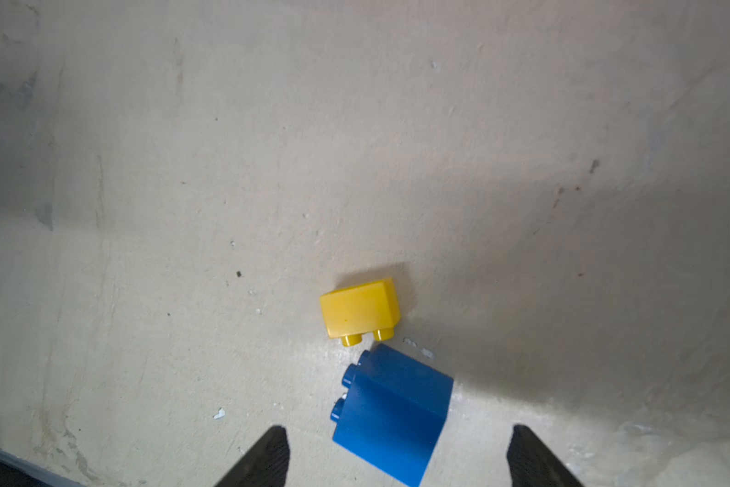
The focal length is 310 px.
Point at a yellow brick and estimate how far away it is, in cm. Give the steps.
Location: (362, 310)
Edge pixels: (325, 323), (399, 306)
Apparent size = sqrt((399 - 325)**2 + (323 - 306)**2) = 76 px
Physical size ~ 3.4 cm
Depth = focal length * physical size / apparent size = 310 * 3.4 / 76 = 13.9 cm
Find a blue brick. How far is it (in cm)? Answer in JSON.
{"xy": [393, 414], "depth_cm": 12.0}
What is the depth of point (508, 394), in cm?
13.9
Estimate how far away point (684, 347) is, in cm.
12.0
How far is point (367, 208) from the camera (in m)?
0.15
